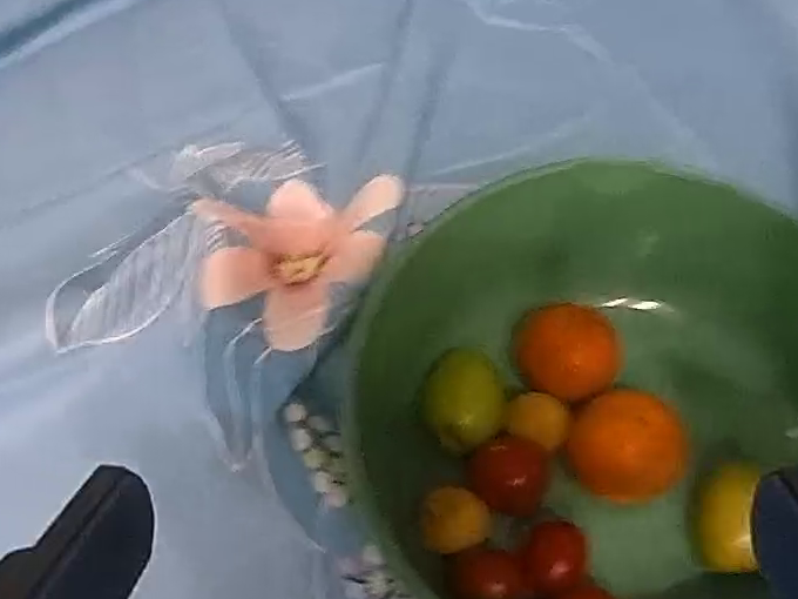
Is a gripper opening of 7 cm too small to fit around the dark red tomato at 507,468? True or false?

False

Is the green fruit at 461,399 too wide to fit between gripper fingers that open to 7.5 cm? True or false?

False

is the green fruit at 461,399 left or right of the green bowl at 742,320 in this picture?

Left

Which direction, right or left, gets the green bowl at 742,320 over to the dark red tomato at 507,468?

Left

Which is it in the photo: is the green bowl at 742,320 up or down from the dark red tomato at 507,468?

Up

